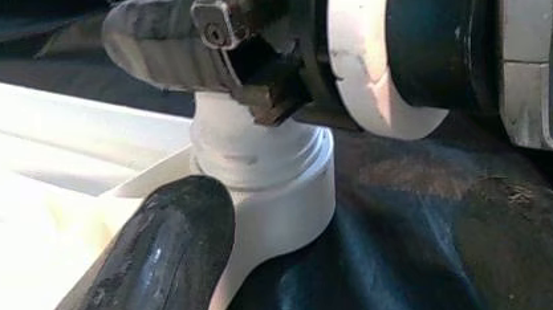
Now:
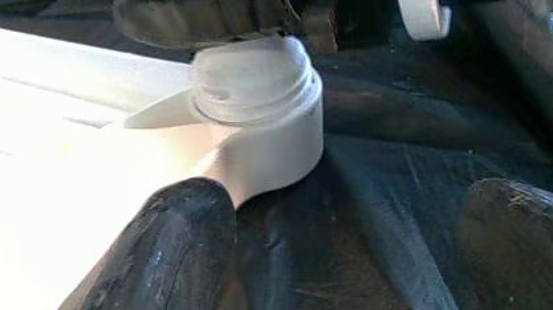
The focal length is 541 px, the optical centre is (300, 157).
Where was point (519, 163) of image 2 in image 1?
hidden
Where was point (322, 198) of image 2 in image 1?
[335, 259]
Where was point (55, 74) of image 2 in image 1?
[42, 130]
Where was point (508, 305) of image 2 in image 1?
on the gripper
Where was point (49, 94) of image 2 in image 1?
[37, 152]
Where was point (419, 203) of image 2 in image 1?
[439, 263]
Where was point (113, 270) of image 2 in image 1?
on the gripper
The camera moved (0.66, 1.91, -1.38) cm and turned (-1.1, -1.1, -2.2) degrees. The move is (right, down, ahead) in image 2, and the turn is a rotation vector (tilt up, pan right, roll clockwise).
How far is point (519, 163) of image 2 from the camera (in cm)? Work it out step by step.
Match in image 1: hidden, so can't triangulate
Depth ≈ 22.3 cm
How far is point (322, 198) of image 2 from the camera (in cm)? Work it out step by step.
Match in image 1: (335, 259)
Lens distortion: small
Corrected for the turn = (335, 259) rotated by (1.1, 1.1, 2.2) degrees = (342, 250)
Parallax in y = 250 − 198 = 52 px
Pixels from centre = 250 − 157 = 93 px
Depth = (focal length × move down − pixels from centre × move ahead) / parallax = (541 × 1.91 − 93 × (-1.38)) / 52 = (1033.31 − (-128.34)) / 52 = 1161.65 / 52 = 22.3 cm
